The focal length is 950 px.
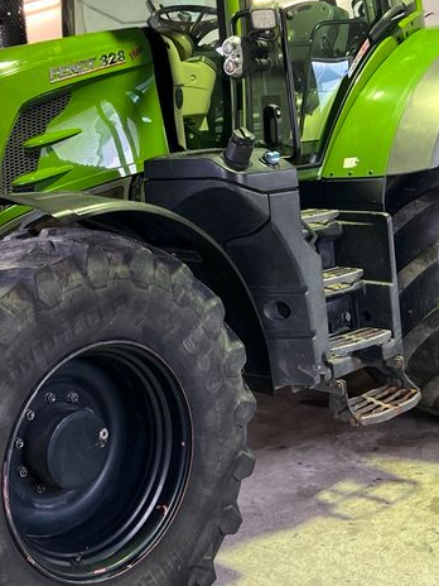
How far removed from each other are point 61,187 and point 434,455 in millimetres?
1840

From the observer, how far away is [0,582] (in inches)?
88.9

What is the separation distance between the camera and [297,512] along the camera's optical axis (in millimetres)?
3445

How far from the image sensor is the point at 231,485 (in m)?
2.76

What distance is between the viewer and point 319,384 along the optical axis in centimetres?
316

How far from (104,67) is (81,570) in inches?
62.1

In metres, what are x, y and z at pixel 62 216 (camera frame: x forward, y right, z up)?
(2.45, -0.41, 0.20)

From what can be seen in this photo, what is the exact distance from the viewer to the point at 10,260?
7.66 ft

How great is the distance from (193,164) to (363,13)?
1311 mm

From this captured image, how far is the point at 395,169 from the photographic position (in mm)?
3484

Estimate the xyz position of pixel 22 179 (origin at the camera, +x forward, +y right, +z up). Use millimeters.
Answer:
(2947, -621, 353)

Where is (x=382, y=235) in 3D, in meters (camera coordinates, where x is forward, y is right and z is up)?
(3.50, 0.59, 0.21)

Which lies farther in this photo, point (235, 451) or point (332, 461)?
point (332, 461)

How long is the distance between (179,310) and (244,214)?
0.54 metres

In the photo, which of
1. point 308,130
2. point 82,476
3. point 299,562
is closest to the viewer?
point 82,476

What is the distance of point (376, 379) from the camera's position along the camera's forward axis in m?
3.92

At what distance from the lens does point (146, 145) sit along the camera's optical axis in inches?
128

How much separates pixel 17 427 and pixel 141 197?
112 centimetres

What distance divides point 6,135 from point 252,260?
88 cm

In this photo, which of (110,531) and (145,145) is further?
(145,145)

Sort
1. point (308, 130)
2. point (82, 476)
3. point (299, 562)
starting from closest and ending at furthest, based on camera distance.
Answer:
1. point (82, 476)
2. point (299, 562)
3. point (308, 130)

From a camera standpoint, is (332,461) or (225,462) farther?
(332,461)

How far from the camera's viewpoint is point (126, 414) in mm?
2789
